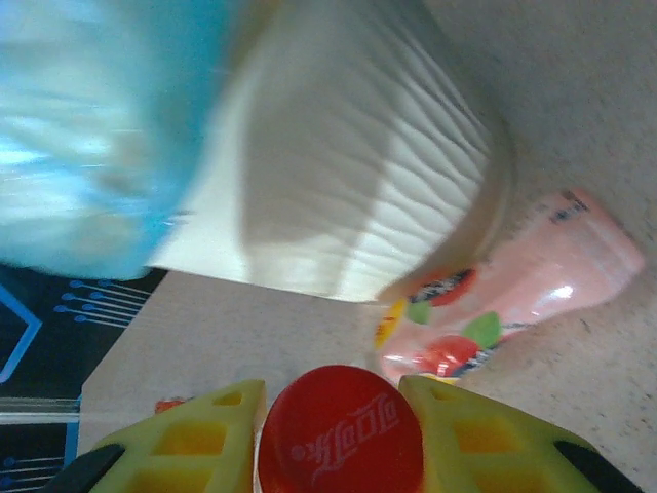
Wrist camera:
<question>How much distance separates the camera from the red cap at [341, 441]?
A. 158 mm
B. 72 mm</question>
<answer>B. 72 mm</answer>
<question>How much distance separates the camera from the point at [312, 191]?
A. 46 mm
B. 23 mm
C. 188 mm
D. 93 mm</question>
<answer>C. 188 mm</answer>
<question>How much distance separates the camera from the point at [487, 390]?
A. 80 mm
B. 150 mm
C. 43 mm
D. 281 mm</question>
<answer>D. 281 mm</answer>
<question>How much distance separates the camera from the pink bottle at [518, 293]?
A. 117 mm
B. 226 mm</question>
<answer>B. 226 mm</answer>
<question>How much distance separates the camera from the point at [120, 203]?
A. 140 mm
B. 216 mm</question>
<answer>A. 140 mm</answer>
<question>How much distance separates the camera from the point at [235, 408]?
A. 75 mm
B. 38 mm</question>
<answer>A. 75 mm</answer>
